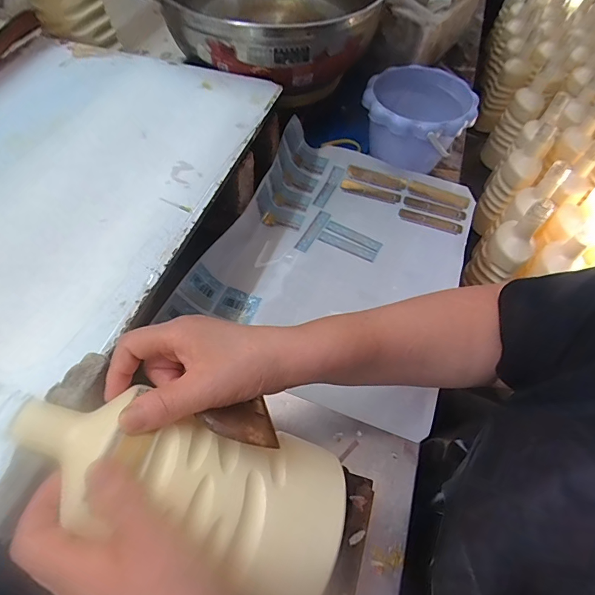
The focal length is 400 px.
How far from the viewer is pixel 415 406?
42.0 centimetres

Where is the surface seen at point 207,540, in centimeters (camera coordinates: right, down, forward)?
(-5.4, 14.5, 23.8)

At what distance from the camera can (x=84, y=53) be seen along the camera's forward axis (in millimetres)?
565

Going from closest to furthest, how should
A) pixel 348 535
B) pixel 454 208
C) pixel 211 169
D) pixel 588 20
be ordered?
pixel 348 535 → pixel 211 169 → pixel 454 208 → pixel 588 20

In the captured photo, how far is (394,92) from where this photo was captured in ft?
2.044

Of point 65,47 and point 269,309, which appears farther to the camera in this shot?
point 65,47

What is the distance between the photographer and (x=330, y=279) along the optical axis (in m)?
0.519

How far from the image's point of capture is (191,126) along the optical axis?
47.5 cm

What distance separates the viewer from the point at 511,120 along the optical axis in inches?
40.24

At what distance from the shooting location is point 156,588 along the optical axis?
0.679ft

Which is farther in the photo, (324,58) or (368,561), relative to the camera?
(324,58)

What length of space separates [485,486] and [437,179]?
18.29 inches

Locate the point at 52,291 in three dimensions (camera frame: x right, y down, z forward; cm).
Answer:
(-21.6, -0.5, 35.1)

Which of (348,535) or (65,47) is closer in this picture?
(348,535)

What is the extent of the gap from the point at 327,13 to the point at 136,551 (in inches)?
31.96

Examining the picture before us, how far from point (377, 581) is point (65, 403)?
0.968 ft

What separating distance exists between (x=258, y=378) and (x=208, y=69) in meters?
0.459

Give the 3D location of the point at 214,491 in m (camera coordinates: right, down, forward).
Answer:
(-0.053, 0.122, 0.251)

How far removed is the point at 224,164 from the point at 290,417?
0.282 m

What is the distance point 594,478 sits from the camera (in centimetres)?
21.2

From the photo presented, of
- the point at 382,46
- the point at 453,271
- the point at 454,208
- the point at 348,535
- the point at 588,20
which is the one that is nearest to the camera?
the point at 348,535

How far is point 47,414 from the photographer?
26.1 cm

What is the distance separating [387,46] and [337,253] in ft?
1.481
